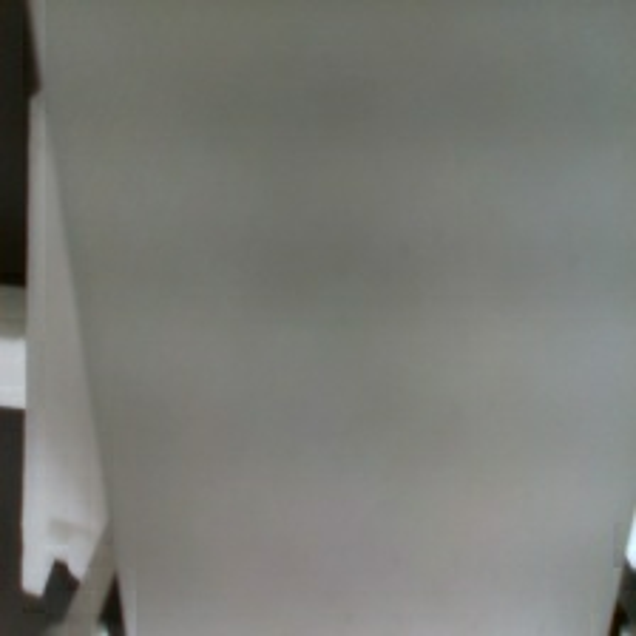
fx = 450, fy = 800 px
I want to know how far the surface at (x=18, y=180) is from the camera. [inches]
8.3 in.
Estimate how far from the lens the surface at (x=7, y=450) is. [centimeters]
24.4 cm.
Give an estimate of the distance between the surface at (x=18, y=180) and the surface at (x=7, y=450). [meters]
0.088 m.
